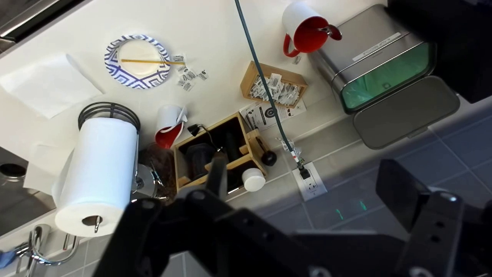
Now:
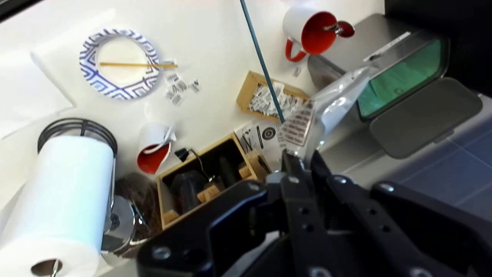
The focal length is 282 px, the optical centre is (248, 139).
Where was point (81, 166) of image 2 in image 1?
[112, 145]
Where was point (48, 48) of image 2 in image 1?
[79, 49]
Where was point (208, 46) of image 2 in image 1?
[213, 42]
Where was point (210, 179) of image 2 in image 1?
[218, 149]
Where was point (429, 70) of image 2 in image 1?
[419, 67]
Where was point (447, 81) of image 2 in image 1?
[432, 79]
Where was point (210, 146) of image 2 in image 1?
[218, 122]
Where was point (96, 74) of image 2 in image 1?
[118, 69]
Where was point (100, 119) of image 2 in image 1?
[125, 102]
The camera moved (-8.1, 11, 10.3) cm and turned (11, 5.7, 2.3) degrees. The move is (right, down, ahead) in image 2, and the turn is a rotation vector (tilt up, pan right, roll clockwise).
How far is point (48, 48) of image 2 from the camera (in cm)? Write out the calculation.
Same point in image 1: (79, 49)
Lens distortion: small
With the camera's turn undone = (79, 49) rotated by (-11, -5.7, -2.3) degrees = (44, 109)
Parallax in y = 109 - 48 = 61 px
Pixels from centre = 109 - 139 = -30 px
Depth = (focal length * move down - pixels from centre * move ahead) / parallax = (282 * 11 - (-30) * 10.3) / 61 = (3102 - (-309)) / 61 = 3411 / 61 = 55.9 cm
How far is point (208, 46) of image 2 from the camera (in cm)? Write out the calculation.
Same point in image 1: (213, 42)
Lens distortion: small
With the camera's turn undone = (213, 42) rotated by (-11, -5.7, -2.3) degrees = (184, 100)
Parallax in y = 100 - 46 = 54 px
Pixels from centre = 100 - 139 = -39 px
Depth = (focal length * move down - pixels from centre * move ahead) / parallax = (282 * 11 - (-39) * 10.3) / 54 = (3102 - (-401.7)) / 54 = 3503.7 / 54 = 64.9 cm
